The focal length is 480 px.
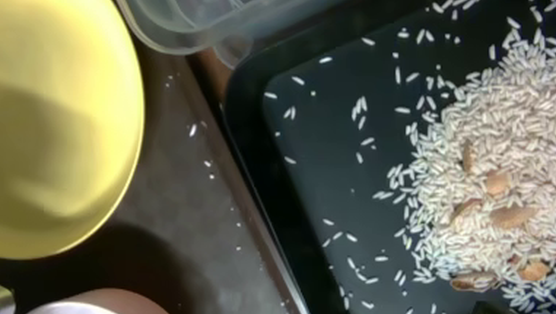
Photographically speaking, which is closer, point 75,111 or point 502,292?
point 502,292

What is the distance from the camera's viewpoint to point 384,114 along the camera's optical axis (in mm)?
240

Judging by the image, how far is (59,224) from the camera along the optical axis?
27.7 centimetres

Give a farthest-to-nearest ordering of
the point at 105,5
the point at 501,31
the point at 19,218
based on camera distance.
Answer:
the point at 19,218 > the point at 105,5 > the point at 501,31

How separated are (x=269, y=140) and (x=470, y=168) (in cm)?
9.8

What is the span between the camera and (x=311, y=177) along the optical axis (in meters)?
0.251

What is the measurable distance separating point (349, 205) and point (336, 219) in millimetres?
10

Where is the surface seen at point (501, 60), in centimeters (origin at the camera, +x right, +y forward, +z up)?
(10.1, 22.9, 4.4)

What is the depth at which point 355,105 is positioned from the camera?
0.242 meters

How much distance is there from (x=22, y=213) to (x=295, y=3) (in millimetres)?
227

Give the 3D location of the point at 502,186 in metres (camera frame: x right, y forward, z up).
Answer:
(0.105, 0.234, -0.014)

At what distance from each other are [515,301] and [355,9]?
163 mm

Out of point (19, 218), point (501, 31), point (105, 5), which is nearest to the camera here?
point (501, 31)

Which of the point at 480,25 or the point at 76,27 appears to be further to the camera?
the point at 76,27

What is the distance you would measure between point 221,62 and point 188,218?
3.48 inches

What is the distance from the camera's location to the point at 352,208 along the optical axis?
9.84 inches

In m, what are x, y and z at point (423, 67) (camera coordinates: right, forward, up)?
(0.068, 0.234, 0.042)

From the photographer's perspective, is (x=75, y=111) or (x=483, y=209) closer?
(x=483, y=209)

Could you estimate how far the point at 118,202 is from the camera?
26.2 centimetres

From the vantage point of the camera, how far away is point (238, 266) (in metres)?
0.264

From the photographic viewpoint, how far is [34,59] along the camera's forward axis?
263 mm

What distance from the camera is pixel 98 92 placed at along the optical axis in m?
0.261

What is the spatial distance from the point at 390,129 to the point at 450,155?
0.100 ft
